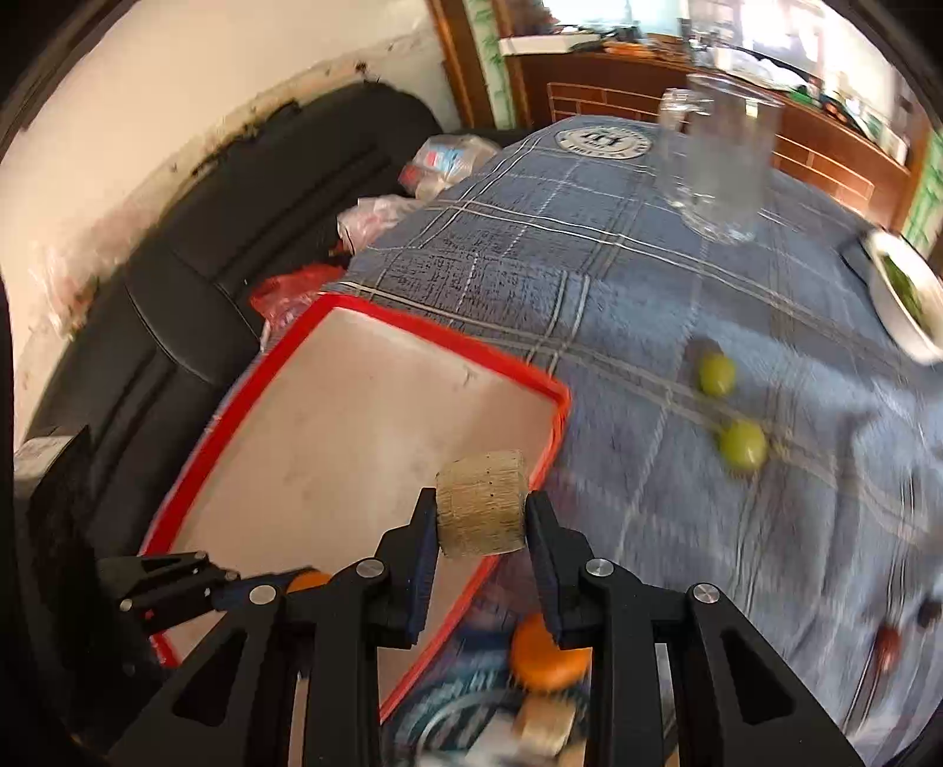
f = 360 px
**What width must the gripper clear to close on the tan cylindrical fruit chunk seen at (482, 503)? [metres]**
Approx. 0.026 m.

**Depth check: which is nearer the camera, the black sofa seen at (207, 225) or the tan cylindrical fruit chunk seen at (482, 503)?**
The tan cylindrical fruit chunk.

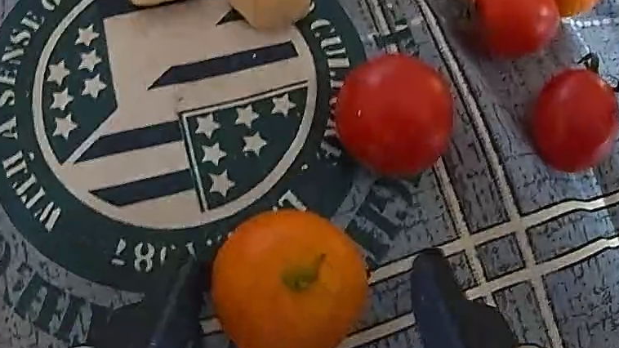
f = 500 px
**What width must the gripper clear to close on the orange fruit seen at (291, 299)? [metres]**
Approx. 0.035 m.

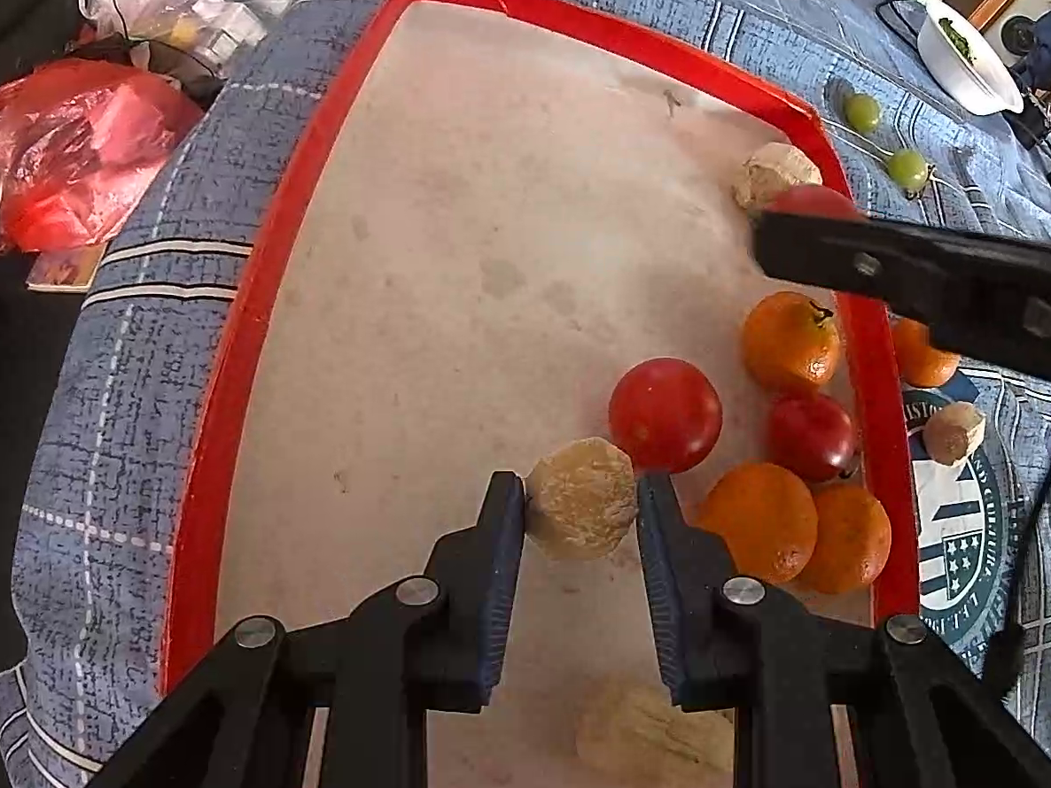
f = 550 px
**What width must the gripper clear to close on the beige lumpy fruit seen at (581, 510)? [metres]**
Approx. 0.023 m.

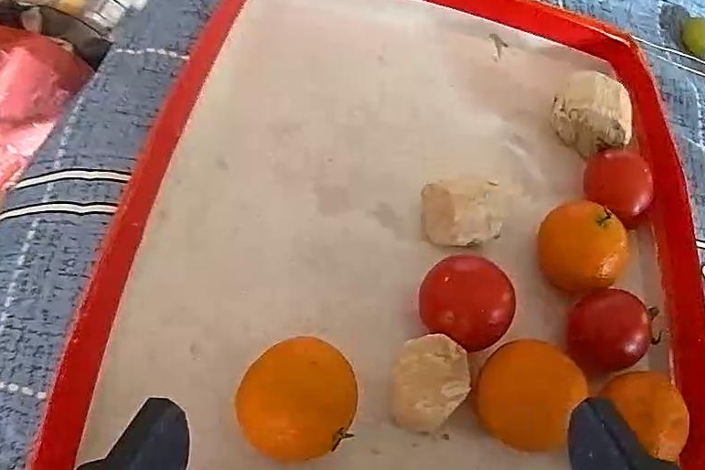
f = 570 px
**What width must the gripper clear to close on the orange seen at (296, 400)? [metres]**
Approx. 0.036 m.

